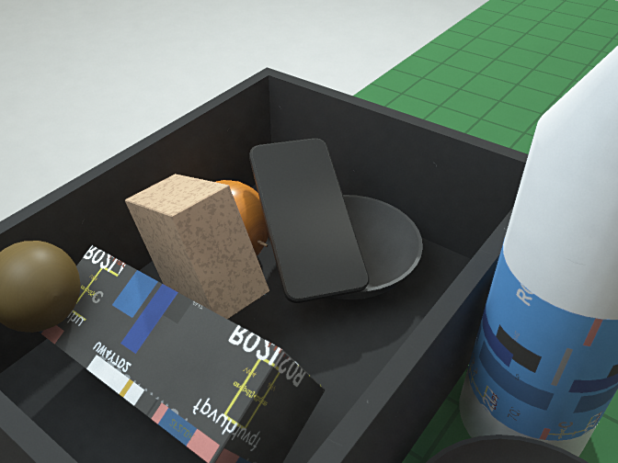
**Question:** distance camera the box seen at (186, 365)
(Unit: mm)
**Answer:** 361 mm

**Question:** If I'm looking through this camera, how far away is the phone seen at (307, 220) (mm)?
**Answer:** 504 mm

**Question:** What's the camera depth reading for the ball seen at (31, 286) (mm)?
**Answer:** 376 mm

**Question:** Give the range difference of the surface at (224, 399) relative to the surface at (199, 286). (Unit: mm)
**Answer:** -79 mm

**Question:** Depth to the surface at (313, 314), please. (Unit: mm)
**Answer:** 522 mm

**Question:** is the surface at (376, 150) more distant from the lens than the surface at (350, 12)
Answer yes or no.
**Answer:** no

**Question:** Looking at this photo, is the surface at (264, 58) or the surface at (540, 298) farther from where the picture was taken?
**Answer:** the surface at (264, 58)

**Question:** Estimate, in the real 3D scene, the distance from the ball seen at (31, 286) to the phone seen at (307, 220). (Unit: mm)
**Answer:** 220 mm

